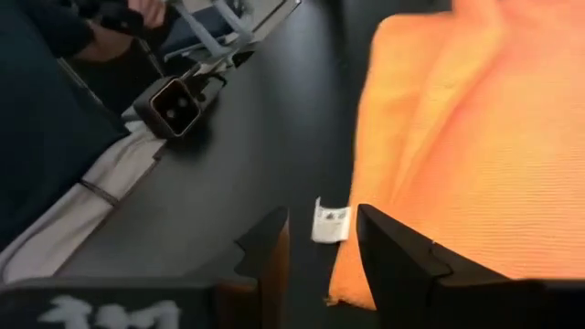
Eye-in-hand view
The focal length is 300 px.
(1) To decrease the distance from the cloth located at (35, 255), which vertical direction in the image should the gripper take?
Solution: down
(2) is the cloth located at (35, 255) right of your jaws?
Solution: No.
(3) Given the orange towel located at (470, 165), is the cloth located at (35, 255) left or right of it in the image?
Solution: left
(4) Taking the orange towel located at (470, 165) as the starting point, is the cloth located at (35, 255) up or down in the frame?
Solution: down
